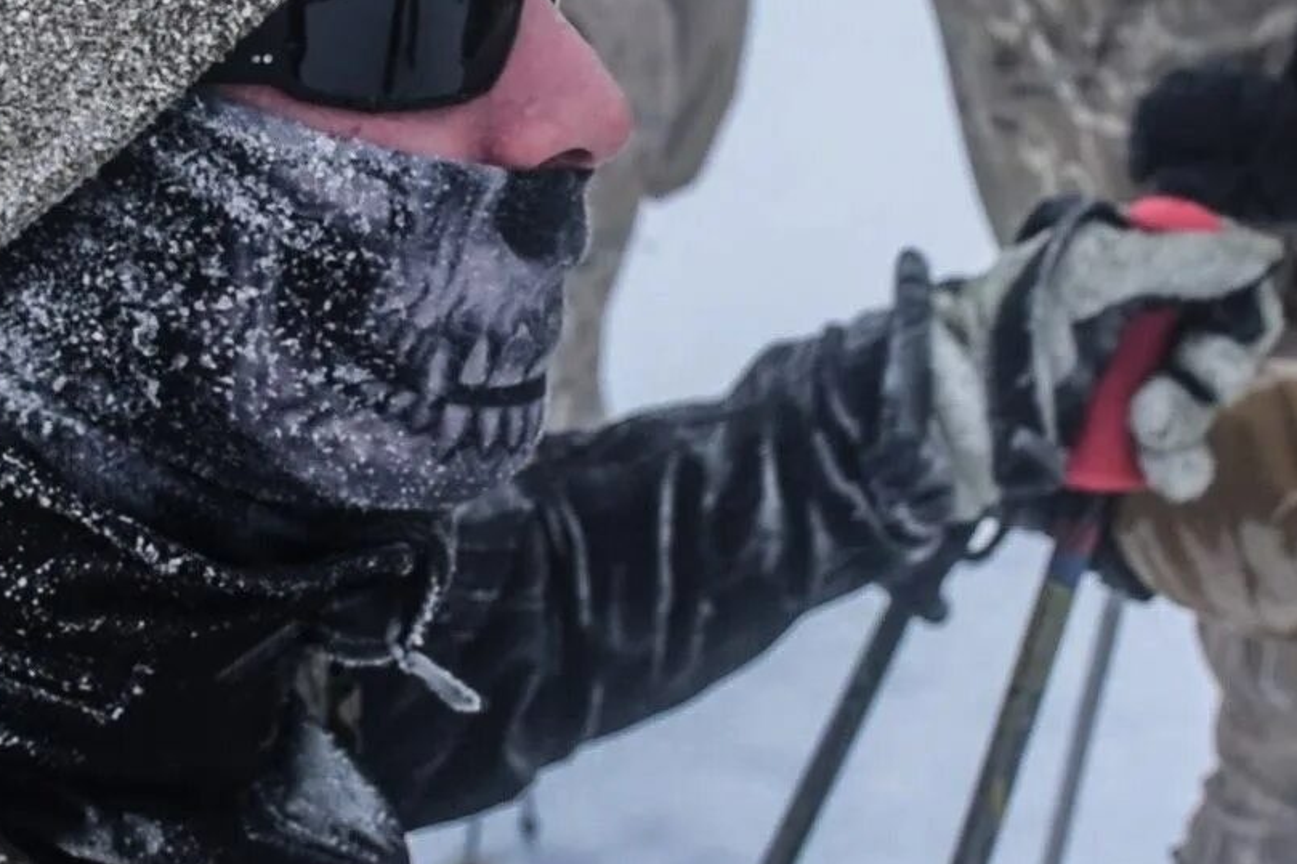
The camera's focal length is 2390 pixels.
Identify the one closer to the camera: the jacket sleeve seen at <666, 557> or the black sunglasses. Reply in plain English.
It looks like the black sunglasses is nearer.
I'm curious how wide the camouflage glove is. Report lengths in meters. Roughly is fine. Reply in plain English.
Looks like 0.14 m.
